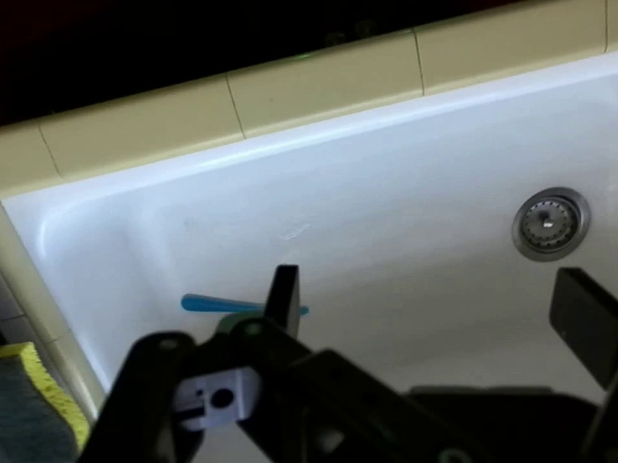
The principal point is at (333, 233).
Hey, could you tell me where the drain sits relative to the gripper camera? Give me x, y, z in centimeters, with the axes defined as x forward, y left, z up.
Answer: [65.9, -30.4, 2.1]
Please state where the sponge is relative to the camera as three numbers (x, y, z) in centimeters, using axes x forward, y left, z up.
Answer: [39.9, 25.5, -15.4]
